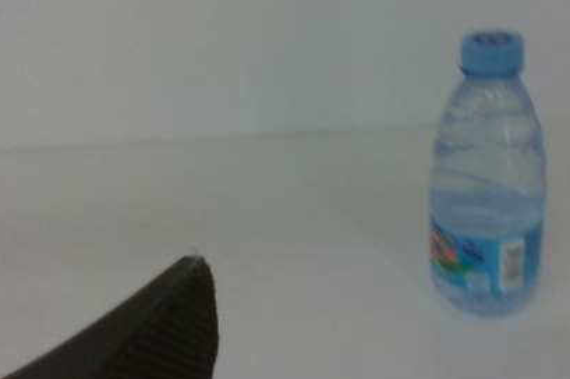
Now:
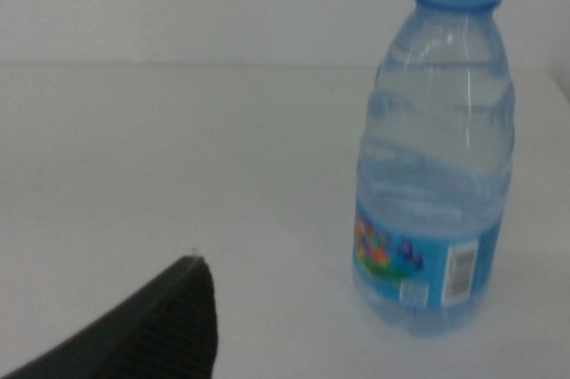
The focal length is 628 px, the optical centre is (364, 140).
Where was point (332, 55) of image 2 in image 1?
[404, 112]
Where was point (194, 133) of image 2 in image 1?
[300, 180]
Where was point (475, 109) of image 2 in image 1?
[513, 144]
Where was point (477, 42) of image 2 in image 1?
[509, 96]
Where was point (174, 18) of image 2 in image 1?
[278, 92]
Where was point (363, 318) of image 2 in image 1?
[441, 309]
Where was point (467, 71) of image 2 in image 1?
[504, 118]
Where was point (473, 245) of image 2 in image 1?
[519, 242]
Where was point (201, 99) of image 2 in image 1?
[302, 154]
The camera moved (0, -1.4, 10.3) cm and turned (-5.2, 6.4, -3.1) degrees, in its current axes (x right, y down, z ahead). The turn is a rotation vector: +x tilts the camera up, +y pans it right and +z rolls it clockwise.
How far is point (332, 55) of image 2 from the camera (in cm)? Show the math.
In image 1: (404, 112)
Lens distortion: small
Without the rotation = (404, 112) rotated by (5.2, -6.4, 3.1) degrees = (337, 55)
Disparity in x = 337 − 332 = 5 px, too small to triangulate
Depth ≈ 50.0 cm
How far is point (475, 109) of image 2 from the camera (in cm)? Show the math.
In image 1: (513, 144)
Lens distortion: small
Without the rotation = (513, 144) rotated by (5.2, -6.4, 3.1) degrees = (442, 93)
Disparity in x = 442 − 475 = -33 px
Pixels from centre = 442 − 364 = 78 px
Depth = (focal length × move right − pixels from centre × move ahead) / disparity = (628 × 0 − 78 × 10.3) / (-33) = (0 − 803.4) / (-33) = -803.4 / (-33) = 24.3 cm
